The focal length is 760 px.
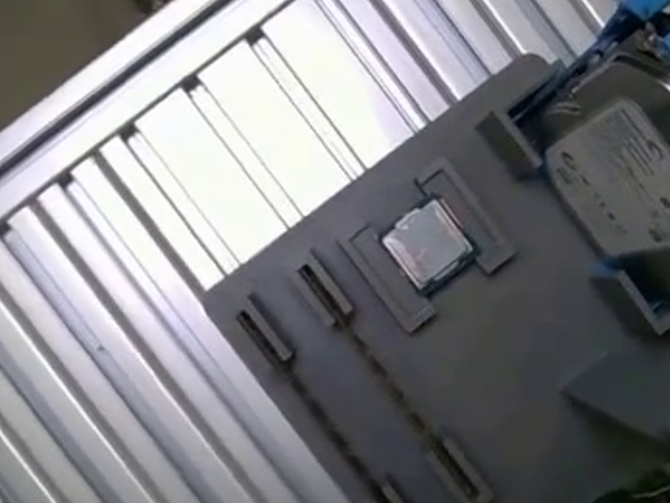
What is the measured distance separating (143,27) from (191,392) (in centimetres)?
18.1

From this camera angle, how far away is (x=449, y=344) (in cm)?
36.9

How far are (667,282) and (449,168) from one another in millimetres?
109

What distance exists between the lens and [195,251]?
0.380 metres

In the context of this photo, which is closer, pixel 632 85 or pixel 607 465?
pixel 632 85

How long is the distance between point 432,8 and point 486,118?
0.071 meters

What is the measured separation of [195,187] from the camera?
38.1 centimetres

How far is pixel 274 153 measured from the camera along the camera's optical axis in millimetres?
381

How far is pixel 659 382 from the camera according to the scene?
11.39 inches

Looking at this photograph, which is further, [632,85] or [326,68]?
[326,68]

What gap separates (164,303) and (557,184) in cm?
19.9

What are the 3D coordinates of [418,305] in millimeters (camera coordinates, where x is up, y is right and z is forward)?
(-26, 40, 361)

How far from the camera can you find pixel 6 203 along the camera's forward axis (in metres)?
0.380

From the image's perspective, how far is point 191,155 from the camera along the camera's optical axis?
0.382 meters

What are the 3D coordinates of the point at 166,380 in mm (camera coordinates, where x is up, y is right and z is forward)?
(-65, -84, 377)

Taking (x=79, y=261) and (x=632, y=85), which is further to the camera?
(x=79, y=261)

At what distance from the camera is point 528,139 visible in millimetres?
356

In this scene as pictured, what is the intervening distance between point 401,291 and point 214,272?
0.093 m

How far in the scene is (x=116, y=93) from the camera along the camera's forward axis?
386 mm

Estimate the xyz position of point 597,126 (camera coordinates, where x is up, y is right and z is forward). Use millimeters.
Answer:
(46, 98, 285)

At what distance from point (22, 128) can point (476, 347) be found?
0.248 meters
